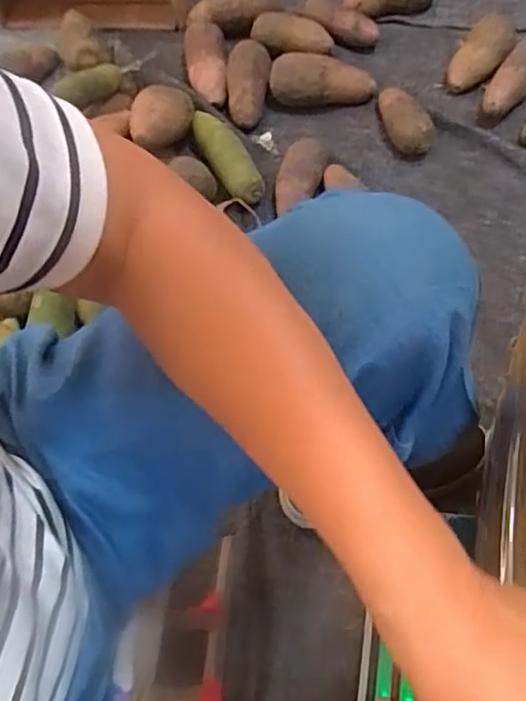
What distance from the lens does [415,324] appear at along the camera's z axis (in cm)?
28.3

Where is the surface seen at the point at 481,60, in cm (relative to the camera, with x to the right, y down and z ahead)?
(34.8, -45.7, 91.9)

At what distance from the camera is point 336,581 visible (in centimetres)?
65.6

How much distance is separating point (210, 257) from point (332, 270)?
0.06 metres

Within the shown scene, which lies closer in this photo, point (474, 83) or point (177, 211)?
point (177, 211)

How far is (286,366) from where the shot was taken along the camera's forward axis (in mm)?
264

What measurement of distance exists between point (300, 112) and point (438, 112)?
229 mm

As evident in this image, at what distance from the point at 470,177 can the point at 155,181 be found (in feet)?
2.39

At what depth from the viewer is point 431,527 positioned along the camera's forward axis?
237 millimetres

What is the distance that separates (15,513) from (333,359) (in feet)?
0.68

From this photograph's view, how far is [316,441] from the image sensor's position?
0.25 m

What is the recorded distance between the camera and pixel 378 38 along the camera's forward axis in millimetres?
1020

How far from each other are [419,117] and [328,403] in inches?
31.21

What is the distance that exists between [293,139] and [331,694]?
2.475 feet

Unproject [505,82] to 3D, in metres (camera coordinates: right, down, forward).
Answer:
(0.388, -0.425, 0.919)

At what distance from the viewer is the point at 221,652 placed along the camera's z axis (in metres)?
0.65

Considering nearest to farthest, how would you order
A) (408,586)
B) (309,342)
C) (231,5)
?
1. (408,586)
2. (309,342)
3. (231,5)

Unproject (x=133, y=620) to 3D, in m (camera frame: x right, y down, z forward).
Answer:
(-0.097, 0.211, 0.484)

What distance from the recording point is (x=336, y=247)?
28.7 cm

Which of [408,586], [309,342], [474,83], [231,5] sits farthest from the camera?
[231,5]

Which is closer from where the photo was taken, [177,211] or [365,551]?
[365,551]

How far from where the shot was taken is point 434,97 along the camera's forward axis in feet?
3.20

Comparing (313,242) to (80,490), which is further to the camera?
(80,490)
